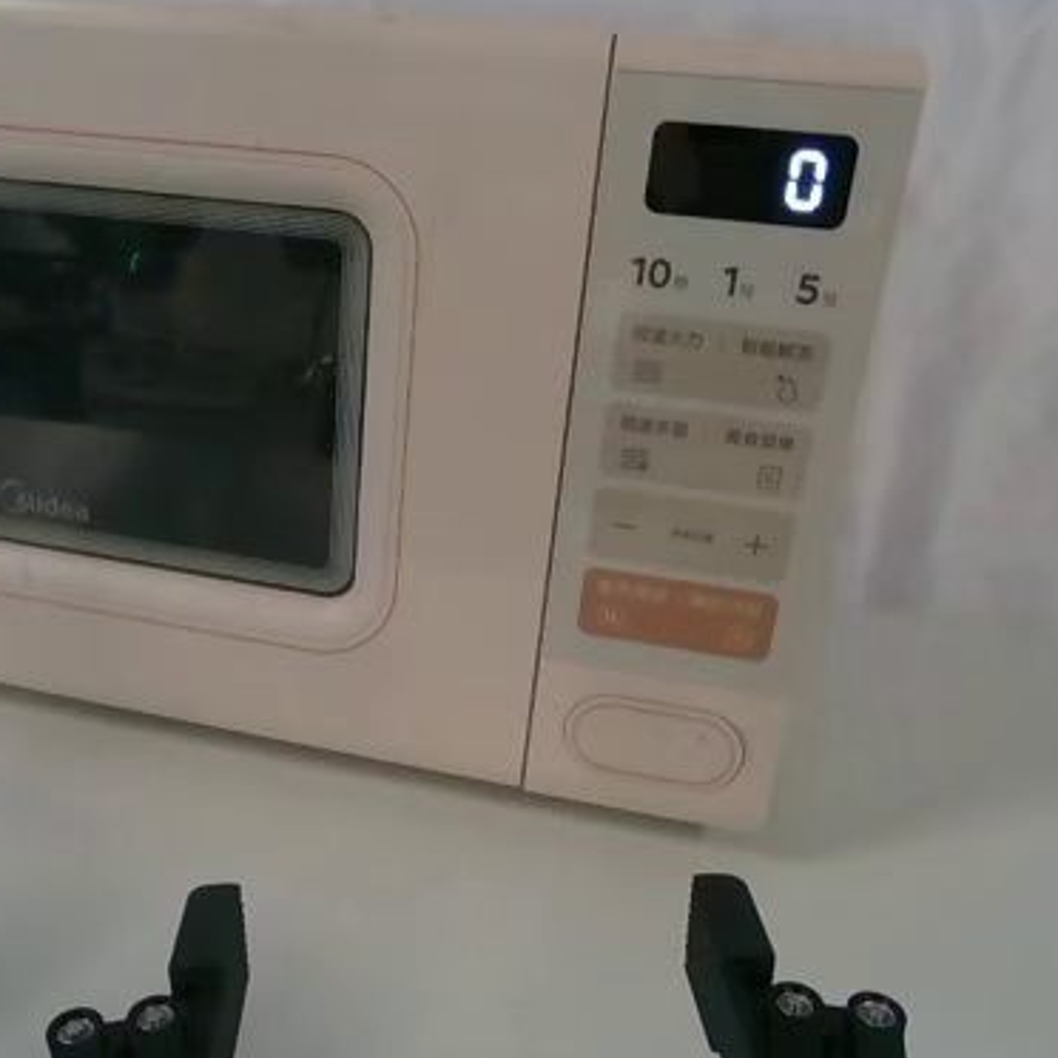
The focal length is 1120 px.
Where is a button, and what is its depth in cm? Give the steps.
Pixel: (661, 740)
Edge pixels: (566, 728), (743, 755)
Size in the image = √((743 - 566)² + (755 - 728)²) = 179 px
True size ≈ 5.7 cm
Depth = focal length × true size / size in the image = 1120 × 5.7 / 179 = 35.7 cm
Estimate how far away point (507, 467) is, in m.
0.341
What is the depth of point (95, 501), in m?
0.388
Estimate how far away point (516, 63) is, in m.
0.298
